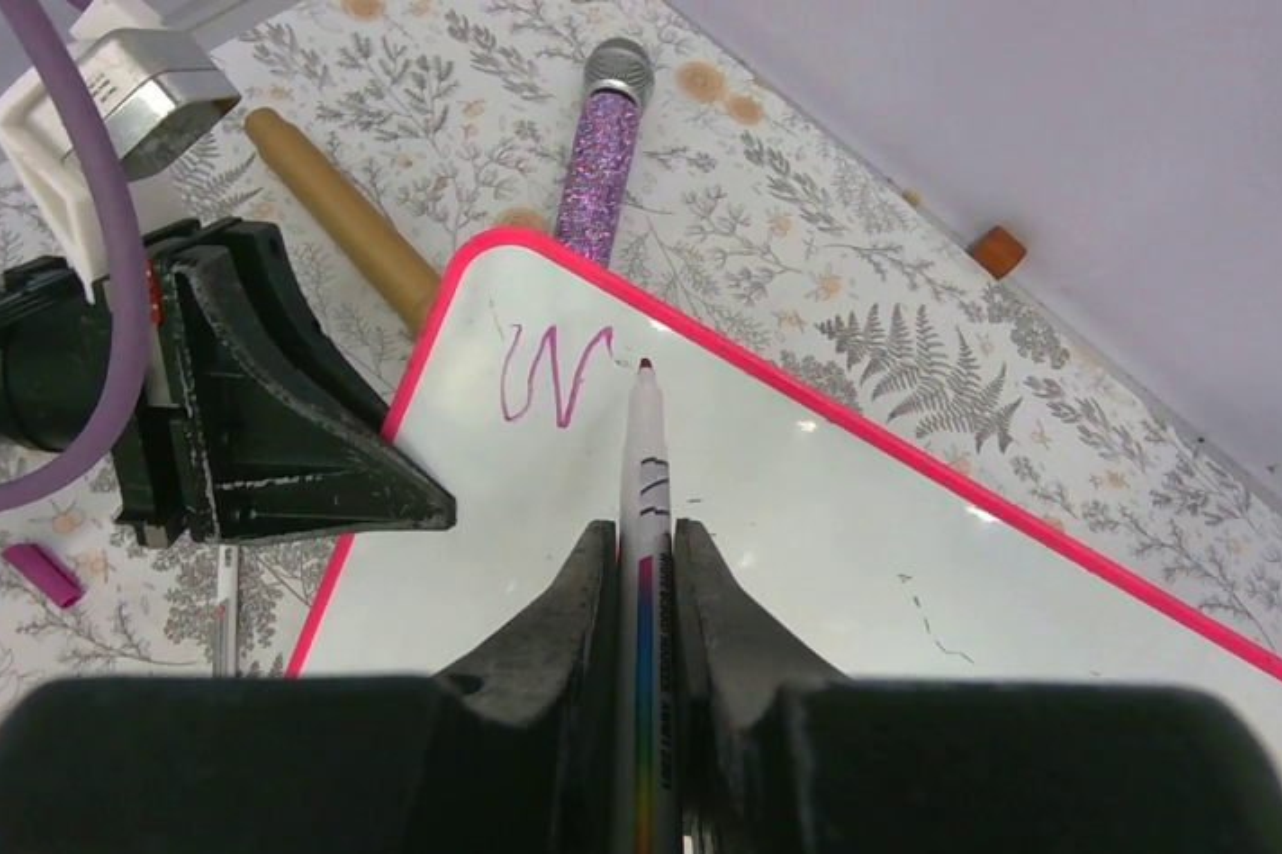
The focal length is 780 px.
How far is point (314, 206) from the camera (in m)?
0.482
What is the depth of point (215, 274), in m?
0.235
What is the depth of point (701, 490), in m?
0.267
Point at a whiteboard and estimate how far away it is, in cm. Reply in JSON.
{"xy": [926, 584], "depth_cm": 26.1}
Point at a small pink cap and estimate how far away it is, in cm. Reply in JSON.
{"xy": [35, 563], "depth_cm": 39.2}
